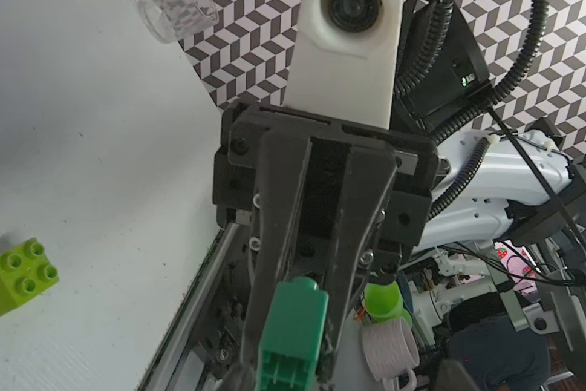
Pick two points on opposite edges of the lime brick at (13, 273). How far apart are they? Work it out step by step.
Physical size ≈ 3.1 cm
Edges: (2, 253), (27, 300)
Size in pixels = √((27 − 2)² + (300 − 253)²) = 53 px
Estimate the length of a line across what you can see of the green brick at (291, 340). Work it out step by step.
Physical size ≈ 1.7 cm
Edges: (261, 334), (321, 347)
Size in pixels = √((321 − 261)² + (347 − 334)²) = 61 px
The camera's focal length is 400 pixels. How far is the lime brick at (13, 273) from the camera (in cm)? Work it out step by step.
Depth = focal length × physical size ÷ size in pixels = 400 × 3.1 ÷ 53 = 23.4 cm
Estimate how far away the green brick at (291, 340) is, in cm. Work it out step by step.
Depth = focal length × physical size ÷ size in pixels = 400 × 1.7 ÷ 61 = 11.1 cm
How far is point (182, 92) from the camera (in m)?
0.592
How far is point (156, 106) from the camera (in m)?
0.502
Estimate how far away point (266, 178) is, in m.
0.151
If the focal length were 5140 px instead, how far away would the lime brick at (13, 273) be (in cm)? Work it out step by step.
Depth = focal length × physical size ÷ size in pixels = 5140 × 3.1 ÷ 53 = 300.6 cm
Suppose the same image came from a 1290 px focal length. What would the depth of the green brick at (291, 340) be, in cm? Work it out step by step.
Depth = focal length × physical size ÷ size in pixels = 1290 × 1.7 ÷ 61 = 36.0 cm
